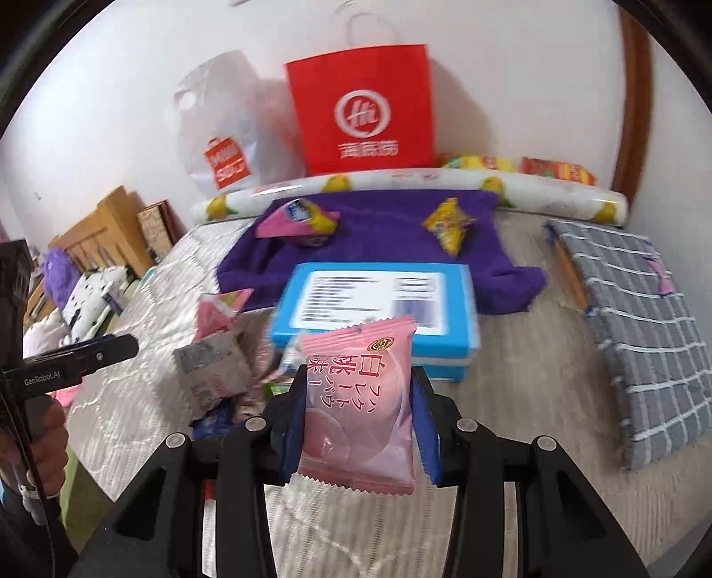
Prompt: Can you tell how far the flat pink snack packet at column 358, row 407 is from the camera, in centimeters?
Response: Roughly 10.0 centimeters

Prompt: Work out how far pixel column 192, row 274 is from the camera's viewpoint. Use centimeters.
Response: Roughly 38.5 centimeters

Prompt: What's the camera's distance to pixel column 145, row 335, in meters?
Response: Roughly 0.302 meters

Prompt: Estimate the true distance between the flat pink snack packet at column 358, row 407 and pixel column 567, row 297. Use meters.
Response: Roughly 0.295 meters

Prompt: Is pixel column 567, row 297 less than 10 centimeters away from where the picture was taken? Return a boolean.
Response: False

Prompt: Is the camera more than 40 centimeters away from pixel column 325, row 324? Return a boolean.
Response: False

